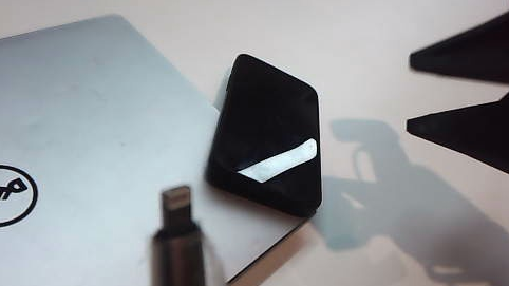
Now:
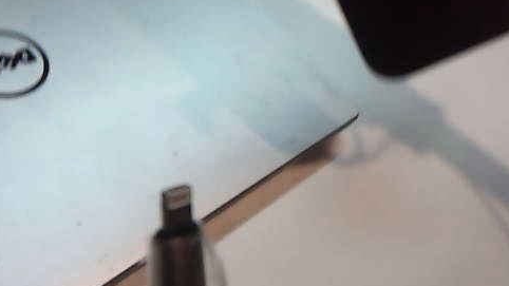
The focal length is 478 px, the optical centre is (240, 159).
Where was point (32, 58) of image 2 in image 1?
[23, 188]
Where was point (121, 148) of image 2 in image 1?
[102, 264]
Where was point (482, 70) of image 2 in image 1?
[428, 158]
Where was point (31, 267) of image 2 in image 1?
out of view
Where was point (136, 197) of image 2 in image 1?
out of view
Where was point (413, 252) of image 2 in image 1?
out of view
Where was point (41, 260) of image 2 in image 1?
out of view
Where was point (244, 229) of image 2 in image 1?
out of view
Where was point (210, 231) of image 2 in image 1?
out of view
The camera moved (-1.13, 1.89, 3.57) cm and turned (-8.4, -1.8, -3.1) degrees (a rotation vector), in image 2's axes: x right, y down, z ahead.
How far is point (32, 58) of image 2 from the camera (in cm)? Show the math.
Same point in image 1: (23, 188)
Lens distortion: small
Without the rotation = (23, 188) rotated by (8.4, 1.8, 3.1) degrees = (41, 107)
Shift in y = 107 - 58 = 49 px
Pixels from centre = 107 - 159 = -52 px
Depth = (focal length * move down - pixels from centre * move ahead) / shift = (478 * 1.89 - (-52) * 3.57) / 49 = (903.42 - (-185.64)) / 49 = 1089.06 / 49 = 22.2 cm
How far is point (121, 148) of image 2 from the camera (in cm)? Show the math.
Same point in image 1: (102, 264)
Lens distortion: small
Without the rotation = (102, 264) rotated by (8.4, 1.8, 3.1) degrees = (117, 185)
Shift in y = 185 - 148 = 37 px
Pixels from centre = 185 - 159 = 26 px
Depth = (focal length * move down - pixels from centre * move ahead) / shift = (478 * 1.89 - 26 * 3.57) / 37 = (903.42 - 92.82) / 37 = 810.6 / 37 = 21.9 cm
